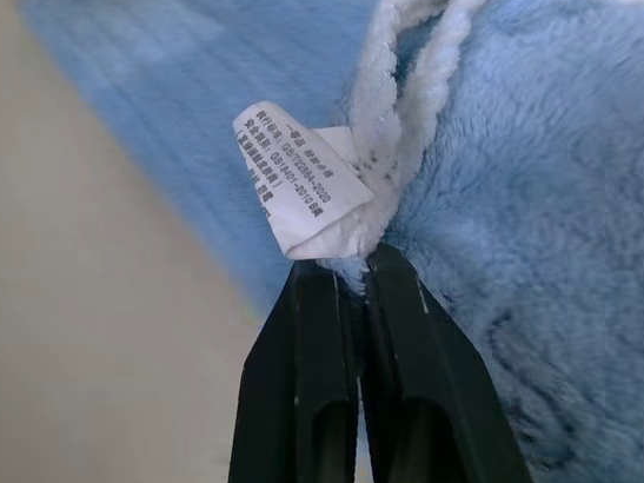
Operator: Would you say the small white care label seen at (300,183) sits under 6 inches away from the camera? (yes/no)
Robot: yes
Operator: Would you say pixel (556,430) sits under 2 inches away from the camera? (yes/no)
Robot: no
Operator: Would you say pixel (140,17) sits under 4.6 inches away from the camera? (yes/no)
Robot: no
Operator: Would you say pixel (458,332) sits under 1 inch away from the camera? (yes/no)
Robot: no
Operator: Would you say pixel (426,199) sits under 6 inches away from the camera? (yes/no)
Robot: yes
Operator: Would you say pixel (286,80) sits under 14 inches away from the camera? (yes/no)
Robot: yes
